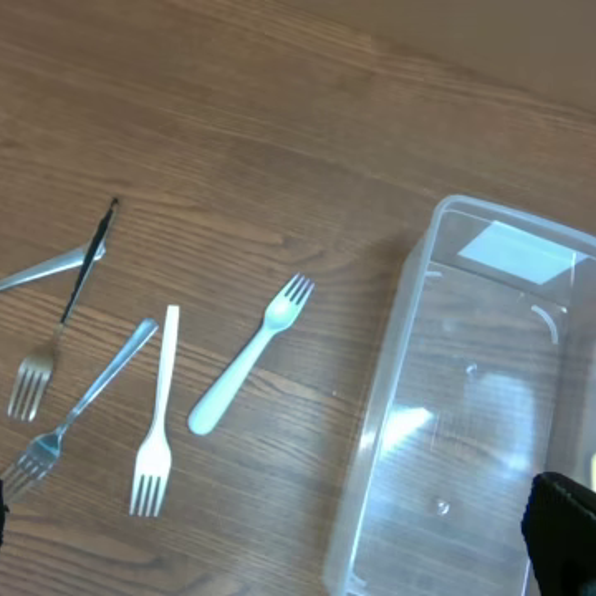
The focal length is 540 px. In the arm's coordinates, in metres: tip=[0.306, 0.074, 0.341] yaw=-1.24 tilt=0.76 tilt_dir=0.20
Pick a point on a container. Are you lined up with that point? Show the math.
Container: pixel (514, 386)
Where the gripper would land, going straight down: (211, 471)
Error right in the image ≈ 0.263 m
Error up in the image ≈ 0.073 m
Image right, in the arm's axes = (cos(yaw), sin(yaw)) = (cos(-1.24), sin(-1.24)) = (0.325, -0.946)
Image up, in the arm's axes = (-sin(yaw), cos(yaw)) = (0.946, 0.325)
Move = error right * image right + error up * image up = 0.263 * (0.325, -0.946) + 0.073 * (0.946, 0.325) = (0.155, -0.225) m
New position = tip + move = (0.306, 0.074) + (0.155, -0.225) = (0.461, -0.151) m
Length of the move = sqrt(0.155^2 + (-0.225)^2) = 0.273 m
Lined up (within 0.02 m)? 0.273 >= 0.02, so no
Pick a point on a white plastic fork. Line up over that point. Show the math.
White plastic fork: pixel (156, 456)
Where the gripper would land, going straight down: (211, 471)
Error right in the image ≈ -0.044 m
Error up in the image ≈ 0.012 m
Image right, in the arm's axes = (cos(yaw), sin(yaw)) = (cos(-1.24), sin(-1.24)) = (0.325, -0.946)
Image up, in the arm's axes = (-sin(yaw), cos(yaw)) = (0.946, 0.325)
Move = error right * image right + error up * image up = -0.044 * (0.325, -0.946) + 0.012 * (0.946, 0.325) = (-0.003, 0.046) m
New position = tip + move = (0.306, 0.074) + (-0.003, 0.046) = (0.303, 0.120) m
Length of the move = sqrt((-0.003)^2 + 0.046^2) = 0.046 m
Lined up before the move (within 0.02 m)? 0.046 >= 0.02, so no
